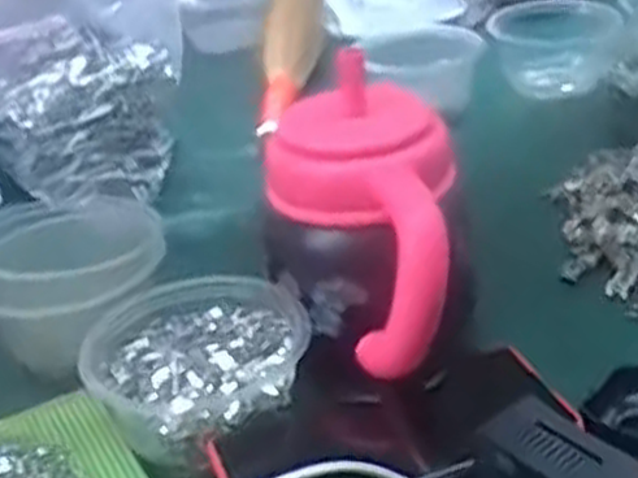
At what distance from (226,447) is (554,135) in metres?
0.56

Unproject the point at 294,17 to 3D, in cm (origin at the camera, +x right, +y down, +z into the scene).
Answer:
(-2.6, -23.0, 106.2)

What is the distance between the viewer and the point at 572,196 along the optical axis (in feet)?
2.42

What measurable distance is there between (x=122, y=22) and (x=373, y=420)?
43.1cm

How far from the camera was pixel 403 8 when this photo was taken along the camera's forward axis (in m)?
1.23

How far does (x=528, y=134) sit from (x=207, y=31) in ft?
1.61

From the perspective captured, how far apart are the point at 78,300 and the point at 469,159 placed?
476 mm

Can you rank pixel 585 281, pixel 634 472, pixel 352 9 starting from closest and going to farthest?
1. pixel 634 472
2. pixel 585 281
3. pixel 352 9

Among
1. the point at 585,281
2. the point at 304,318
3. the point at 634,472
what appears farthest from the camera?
the point at 585,281

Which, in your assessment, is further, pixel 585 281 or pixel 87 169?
pixel 87 169

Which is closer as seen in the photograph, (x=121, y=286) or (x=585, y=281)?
(x=121, y=286)

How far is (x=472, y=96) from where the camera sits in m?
0.95

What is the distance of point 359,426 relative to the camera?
0.58 metres

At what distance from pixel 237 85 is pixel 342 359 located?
2.682ft

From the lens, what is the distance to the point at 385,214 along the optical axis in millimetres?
532

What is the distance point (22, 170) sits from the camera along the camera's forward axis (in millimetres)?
835

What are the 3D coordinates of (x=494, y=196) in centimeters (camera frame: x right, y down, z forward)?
(16.5, -4.0, 96.6)

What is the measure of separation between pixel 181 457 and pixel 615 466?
0.723ft

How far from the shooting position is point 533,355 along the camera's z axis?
2.119 feet

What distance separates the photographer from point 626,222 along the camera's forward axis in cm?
66.6

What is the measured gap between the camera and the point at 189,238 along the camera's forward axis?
806 millimetres

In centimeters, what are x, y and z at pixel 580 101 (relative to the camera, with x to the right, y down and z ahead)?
(24.3, -12.8, 94.8)

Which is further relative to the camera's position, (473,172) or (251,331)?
(473,172)
